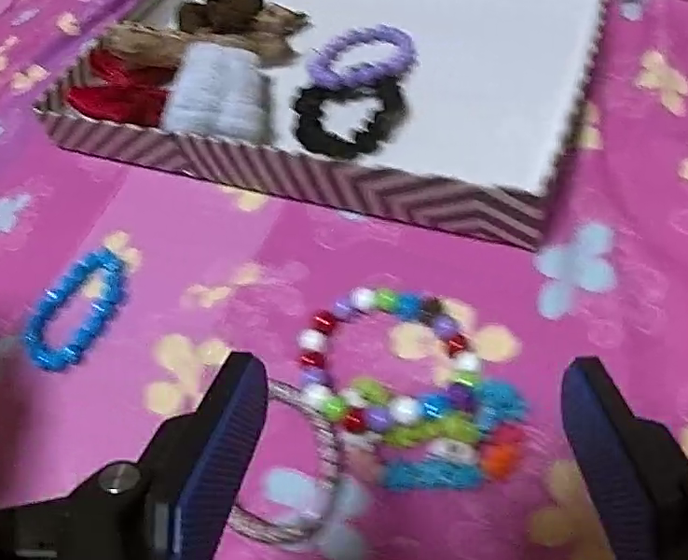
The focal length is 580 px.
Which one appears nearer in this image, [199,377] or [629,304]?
[629,304]

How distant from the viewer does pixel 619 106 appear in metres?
0.252

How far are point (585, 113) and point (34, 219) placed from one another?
0.330 m

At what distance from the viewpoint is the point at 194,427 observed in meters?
0.095

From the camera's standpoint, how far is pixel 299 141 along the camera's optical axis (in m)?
0.288

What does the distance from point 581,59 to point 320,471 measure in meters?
0.252

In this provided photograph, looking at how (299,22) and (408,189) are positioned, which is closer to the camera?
(408,189)

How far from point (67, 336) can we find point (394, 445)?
176 mm

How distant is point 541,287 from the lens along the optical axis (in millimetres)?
218

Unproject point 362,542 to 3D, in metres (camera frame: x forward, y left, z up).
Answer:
(0.183, -0.004, -0.091)

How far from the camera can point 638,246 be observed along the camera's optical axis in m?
0.210

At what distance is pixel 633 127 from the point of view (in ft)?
0.802

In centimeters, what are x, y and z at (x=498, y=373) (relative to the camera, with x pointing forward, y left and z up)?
(20.4, -5.6, -3.5)

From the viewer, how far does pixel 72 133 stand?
1.080 feet

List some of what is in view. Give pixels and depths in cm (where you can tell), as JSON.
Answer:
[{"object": "purple bracelet", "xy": [364, 51]}, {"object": "multicoloured bead bracelet", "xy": [406, 372]}, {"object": "striped box", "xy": [340, 190], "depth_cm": 24.8}, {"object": "blue bead bracelet", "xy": [75, 312]}, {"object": "black scrunchie", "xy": [346, 119], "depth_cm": 29.8}, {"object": "pale blue scrunchie", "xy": [219, 92], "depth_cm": 27.3}]

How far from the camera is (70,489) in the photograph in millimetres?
220

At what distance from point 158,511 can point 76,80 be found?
1.213ft

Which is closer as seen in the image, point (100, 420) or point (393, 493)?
point (393, 493)
